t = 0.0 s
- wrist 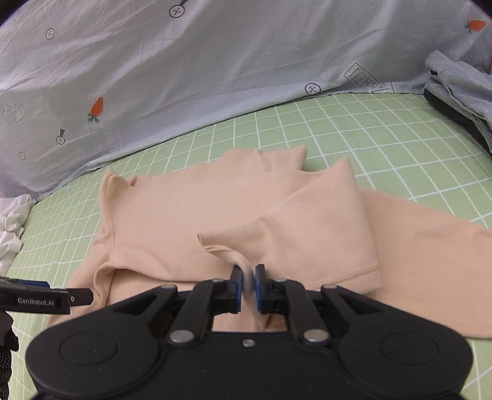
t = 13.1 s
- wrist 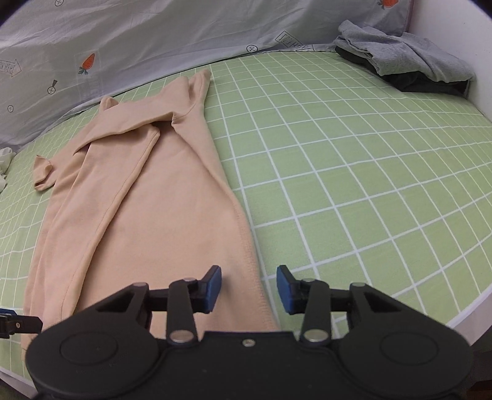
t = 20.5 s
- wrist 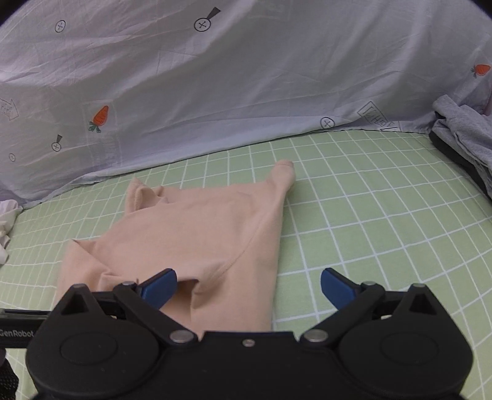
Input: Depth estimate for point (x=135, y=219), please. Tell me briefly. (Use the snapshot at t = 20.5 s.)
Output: About 25.5 centimetres from the camera.
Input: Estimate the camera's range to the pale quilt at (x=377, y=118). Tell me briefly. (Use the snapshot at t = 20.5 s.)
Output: 38.1 centimetres, roughly.
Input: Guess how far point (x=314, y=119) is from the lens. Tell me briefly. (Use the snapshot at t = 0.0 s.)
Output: It's about 32.5 centimetres away.
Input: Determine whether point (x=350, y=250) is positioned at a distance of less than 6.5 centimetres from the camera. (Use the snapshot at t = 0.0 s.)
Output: no
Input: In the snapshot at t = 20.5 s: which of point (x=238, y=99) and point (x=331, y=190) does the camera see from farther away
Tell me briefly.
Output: I'd go with point (x=238, y=99).
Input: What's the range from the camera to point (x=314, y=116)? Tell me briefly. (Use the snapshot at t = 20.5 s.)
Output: About 39.6 centimetres from the camera.
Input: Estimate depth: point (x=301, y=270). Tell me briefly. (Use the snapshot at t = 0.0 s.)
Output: Depth: 14.0 centimetres.
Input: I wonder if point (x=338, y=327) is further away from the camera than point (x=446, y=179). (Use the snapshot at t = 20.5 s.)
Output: no
